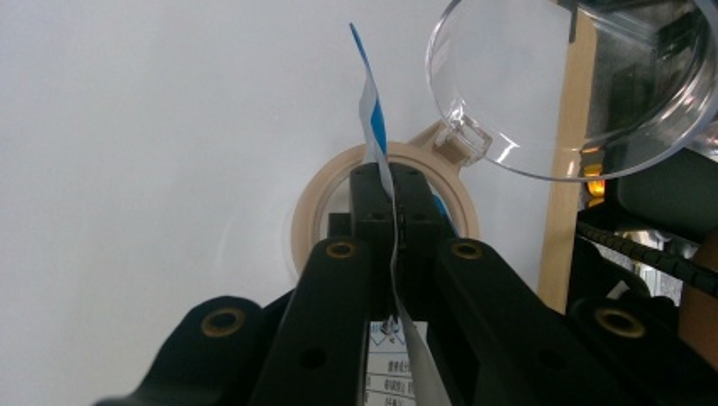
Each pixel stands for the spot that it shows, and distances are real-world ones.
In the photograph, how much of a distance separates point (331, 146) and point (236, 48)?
88mm

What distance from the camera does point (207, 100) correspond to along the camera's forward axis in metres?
0.23

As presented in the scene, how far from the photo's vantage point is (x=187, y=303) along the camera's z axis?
210mm

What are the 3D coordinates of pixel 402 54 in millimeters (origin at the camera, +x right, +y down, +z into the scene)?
(32, -109, 268)

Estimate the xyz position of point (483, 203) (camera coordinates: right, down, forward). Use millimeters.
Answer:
(91, 0, 269)

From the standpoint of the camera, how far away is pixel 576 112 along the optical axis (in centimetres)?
31.0

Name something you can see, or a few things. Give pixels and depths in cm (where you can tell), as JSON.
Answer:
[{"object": "open jar", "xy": [327, 175], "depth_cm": 14.6}, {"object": "clear lid", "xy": [576, 83]}]

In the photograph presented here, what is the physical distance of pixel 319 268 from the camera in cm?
7.4

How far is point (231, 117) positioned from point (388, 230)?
6.97 inches

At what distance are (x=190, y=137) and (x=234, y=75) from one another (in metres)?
0.05

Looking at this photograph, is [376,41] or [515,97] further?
[515,97]

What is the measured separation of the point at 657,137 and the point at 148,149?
240mm

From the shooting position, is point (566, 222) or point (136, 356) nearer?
point (136, 356)

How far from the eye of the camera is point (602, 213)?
36.6cm

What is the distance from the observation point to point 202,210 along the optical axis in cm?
21.9

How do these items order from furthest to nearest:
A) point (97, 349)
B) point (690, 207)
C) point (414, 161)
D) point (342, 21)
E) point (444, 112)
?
1. point (690, 207)
2. point (342, 21)
3. point (97, 349)
4. point (414, 161)
5. point (444, 112)

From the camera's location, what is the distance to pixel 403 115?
26.2 cm

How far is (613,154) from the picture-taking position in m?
0.12
